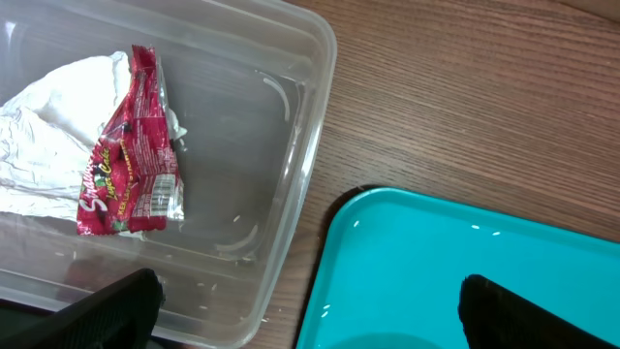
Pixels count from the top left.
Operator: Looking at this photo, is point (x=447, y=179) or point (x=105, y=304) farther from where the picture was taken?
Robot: point (x=447, y=179)
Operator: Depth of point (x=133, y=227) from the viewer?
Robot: 233 millimeters
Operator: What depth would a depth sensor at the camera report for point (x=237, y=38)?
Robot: 256 millimeters
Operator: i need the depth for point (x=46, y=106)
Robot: 233 millimeters
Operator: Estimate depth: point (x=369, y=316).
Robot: 273 millimeters
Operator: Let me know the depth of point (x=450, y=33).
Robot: 268 millimeters
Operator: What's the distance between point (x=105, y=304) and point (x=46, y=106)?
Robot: 236 millimeters
